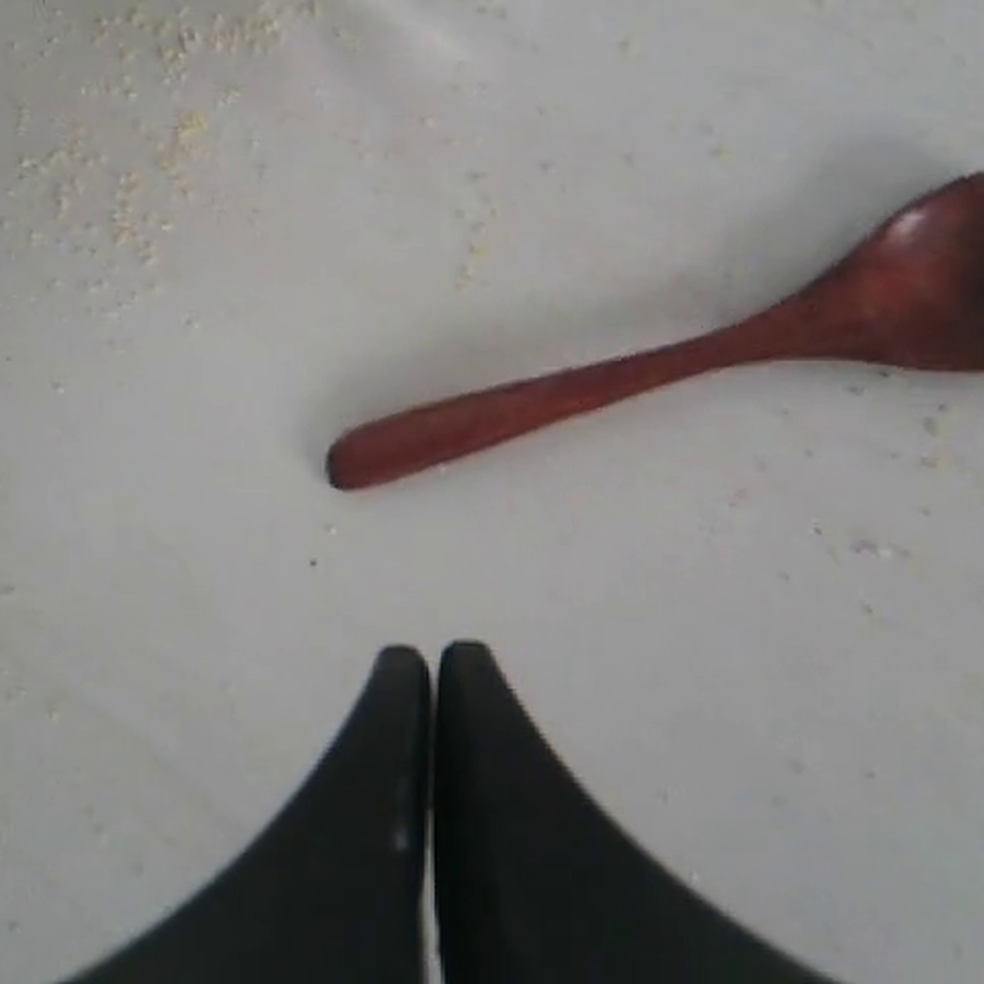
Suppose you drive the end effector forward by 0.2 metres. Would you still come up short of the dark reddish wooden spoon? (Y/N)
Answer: N
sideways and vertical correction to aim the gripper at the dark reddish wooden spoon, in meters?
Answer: The offset is 0.114 metres right and 0.030 metres up.
